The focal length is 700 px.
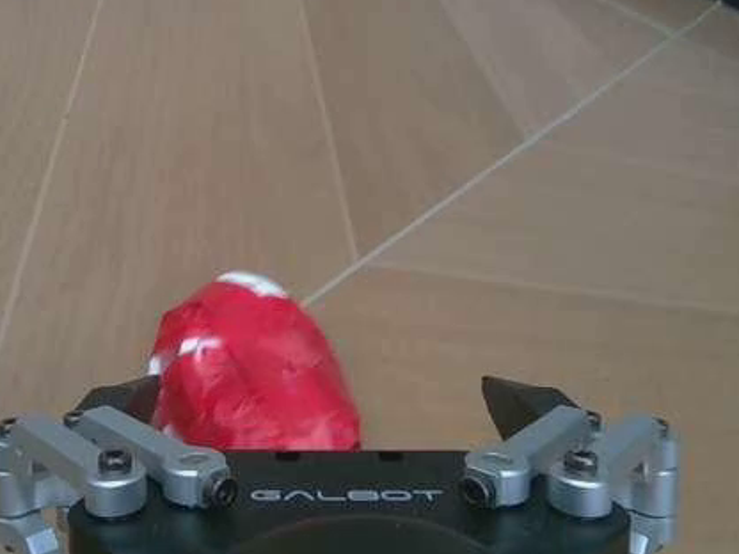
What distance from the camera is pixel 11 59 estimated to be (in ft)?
1.133

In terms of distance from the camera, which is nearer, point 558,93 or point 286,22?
point 286,22

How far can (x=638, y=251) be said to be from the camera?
1.323ft

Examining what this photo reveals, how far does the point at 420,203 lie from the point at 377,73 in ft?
0.463

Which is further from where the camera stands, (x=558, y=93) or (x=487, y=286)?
(x=558, y=93)

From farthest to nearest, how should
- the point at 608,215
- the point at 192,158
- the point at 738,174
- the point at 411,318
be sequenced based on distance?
the point at 738,174
the point at 608,215
the point at 192,158
the point at 411,318

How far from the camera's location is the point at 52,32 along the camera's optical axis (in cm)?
37.7

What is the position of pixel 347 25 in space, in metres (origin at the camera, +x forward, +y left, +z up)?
(0.512, 0.017, 0.188)

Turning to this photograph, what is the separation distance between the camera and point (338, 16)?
0.517 m

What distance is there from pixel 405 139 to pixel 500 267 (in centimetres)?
10.8

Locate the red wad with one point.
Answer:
(256, 368)

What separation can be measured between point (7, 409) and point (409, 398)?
0.465 feet

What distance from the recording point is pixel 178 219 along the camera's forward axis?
0.299 metres

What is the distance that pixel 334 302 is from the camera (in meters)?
0.294

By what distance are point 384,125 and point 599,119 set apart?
0.191m

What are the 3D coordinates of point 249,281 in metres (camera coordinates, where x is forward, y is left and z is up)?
(0.240, 0.042, -0.002)

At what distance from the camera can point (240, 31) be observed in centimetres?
45.0

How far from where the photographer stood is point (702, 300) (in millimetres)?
387
